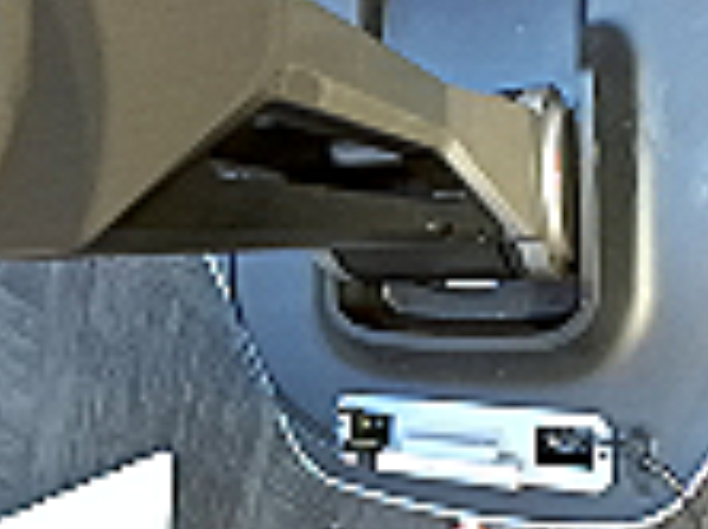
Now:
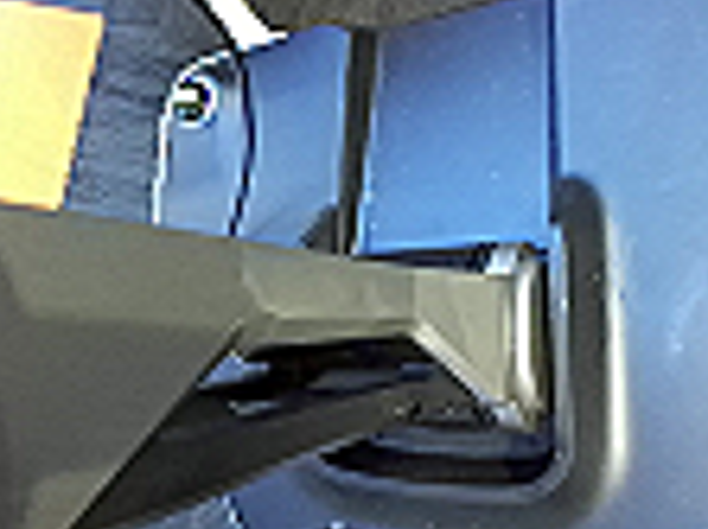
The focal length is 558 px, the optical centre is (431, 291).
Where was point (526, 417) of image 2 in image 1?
[551, 261]
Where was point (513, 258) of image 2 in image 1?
[539, 100]
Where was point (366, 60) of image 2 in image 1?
out of view
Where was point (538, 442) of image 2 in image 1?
[563, 301]
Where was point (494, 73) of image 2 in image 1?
out of view
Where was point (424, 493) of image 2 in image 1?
[451, 345]
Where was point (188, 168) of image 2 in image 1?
hidden
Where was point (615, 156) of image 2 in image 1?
out of view
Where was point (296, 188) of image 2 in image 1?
hidden
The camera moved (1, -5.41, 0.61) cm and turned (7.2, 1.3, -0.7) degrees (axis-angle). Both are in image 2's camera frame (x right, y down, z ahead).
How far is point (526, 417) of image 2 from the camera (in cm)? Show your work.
Match in image 1: (551, 261)
Lens distortion: small
With the camera's turn undone = (551, 261) rotated by (-7.2, -1.3, 0.7) degrees = (538, 333)
Shift in y = 333 − 417 = -84 px
Pixels from centre = 333 − 291 = 42 px
Depth = (focal length × move down − pixels from centre × move ahead) / shift = (558 × (-5.41) − 42 × 0.61) / (-84) = (-3018.78 − 25.62) / (-84) = -3044.4 / (-84) = 36.2 cm
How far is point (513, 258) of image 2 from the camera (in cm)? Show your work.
Match in image 1: (539, 100)
Lens distortion: small
With the camera's turn undone = (539, 100) rotated by (-7.2, -1.3, 0.7) degrees = (524, 177)
Shift in y = 177 − 258 = -81 px
Pixels from centre = 177 − 291 = -114 px
Depth = (focal length × move down − pixels from centre × move ahead) / shift = (558 × (-5.41) − (-114) × 0.61) / (-81) = (-3018.78 − (-69.54)) / (-81) = -2949.24 / (-81) = 36.4 cm
